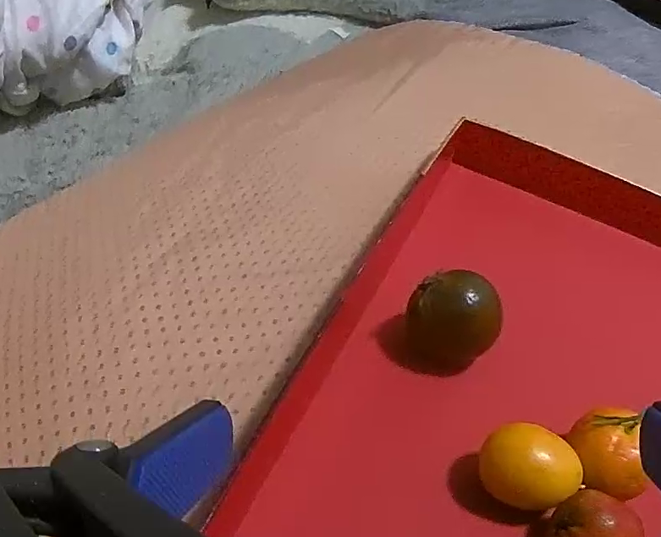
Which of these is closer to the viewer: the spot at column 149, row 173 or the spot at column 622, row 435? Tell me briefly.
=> The spot at column 622, row 435 is closer.
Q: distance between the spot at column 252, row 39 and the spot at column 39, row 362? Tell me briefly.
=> ~0.714 m
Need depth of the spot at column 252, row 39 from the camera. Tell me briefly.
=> 0.862 m or so.
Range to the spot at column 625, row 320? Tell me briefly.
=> Its depth is about 0.305 m.
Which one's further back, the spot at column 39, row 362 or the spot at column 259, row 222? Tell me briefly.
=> The spot at column 259, row 222 is the farther one.
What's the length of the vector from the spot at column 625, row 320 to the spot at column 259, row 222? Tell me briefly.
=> roughly 0.198 m
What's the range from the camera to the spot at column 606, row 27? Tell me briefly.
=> It's 0.667 m away.
